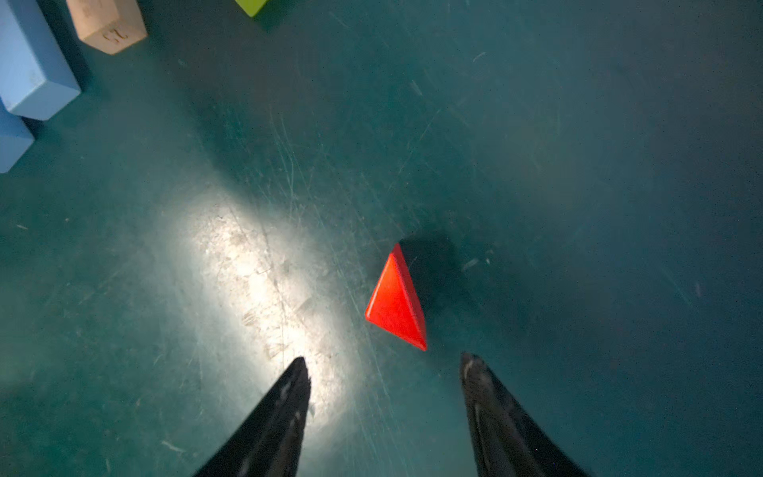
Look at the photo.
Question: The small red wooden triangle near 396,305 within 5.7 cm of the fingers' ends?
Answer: yes

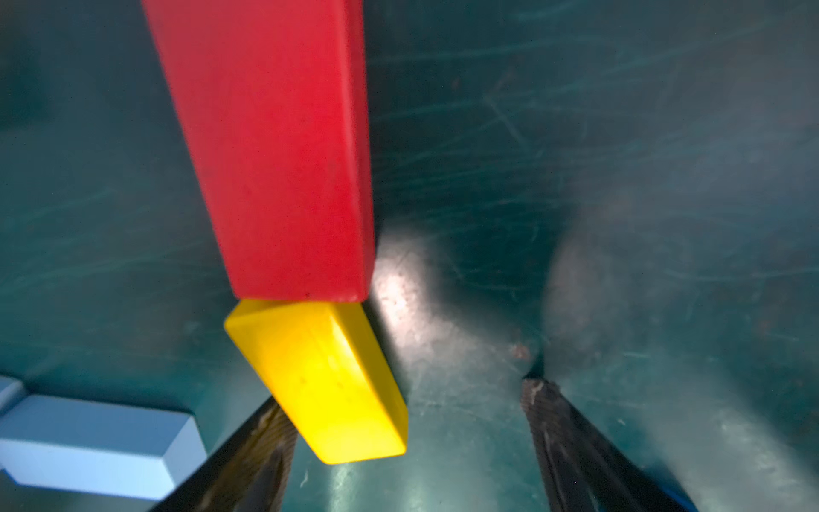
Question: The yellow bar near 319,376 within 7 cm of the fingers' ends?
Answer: yes

